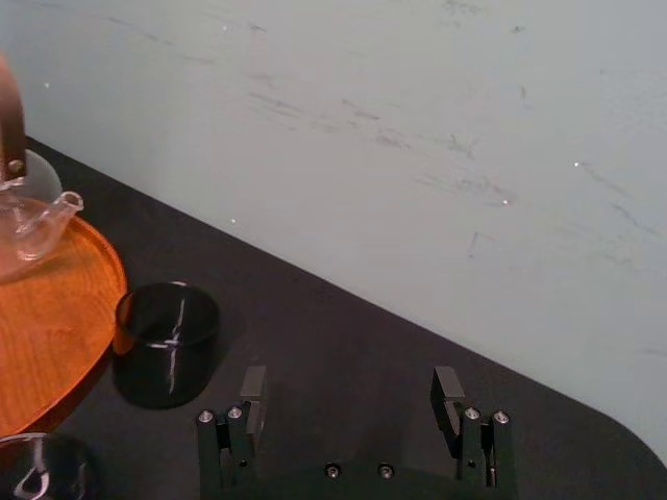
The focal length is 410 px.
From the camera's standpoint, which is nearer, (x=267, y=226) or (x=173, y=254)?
(x=173, y=254)

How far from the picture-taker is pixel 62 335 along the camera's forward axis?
0.949 ft

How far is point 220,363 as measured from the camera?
31.6 cm

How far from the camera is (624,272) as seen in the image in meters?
0.353

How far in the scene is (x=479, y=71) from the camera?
0.334 meters

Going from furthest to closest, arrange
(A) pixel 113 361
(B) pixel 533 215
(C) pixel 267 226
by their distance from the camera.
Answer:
(C) pixel 267 226, (B) pixel 533 215, (A) pixel 113 361

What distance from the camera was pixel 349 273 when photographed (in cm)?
45.2

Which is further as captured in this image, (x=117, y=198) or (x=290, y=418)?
(x=117, y=198)

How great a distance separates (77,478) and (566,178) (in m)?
0.384

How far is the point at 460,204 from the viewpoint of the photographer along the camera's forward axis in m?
0.381

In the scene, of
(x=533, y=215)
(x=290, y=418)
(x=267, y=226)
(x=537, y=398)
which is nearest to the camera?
(x=290, y=418)

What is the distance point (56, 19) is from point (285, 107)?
305 mm

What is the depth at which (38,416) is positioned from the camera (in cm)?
22.6

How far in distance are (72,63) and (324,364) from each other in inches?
18.26

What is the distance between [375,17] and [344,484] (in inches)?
13.99

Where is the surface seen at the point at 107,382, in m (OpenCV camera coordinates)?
(-0.154, 0.085, 0.274)

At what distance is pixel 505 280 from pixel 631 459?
18.6 cm

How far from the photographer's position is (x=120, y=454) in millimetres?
237

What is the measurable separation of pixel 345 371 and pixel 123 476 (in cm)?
17.7

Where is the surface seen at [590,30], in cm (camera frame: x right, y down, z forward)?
(18.7, -16.6, 29.9)

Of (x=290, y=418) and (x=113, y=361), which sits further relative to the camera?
(x=290, y=418)

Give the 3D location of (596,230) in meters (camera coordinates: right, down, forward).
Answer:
(0.223, -0.022, 0.348)

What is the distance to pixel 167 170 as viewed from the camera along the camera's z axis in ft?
1.612
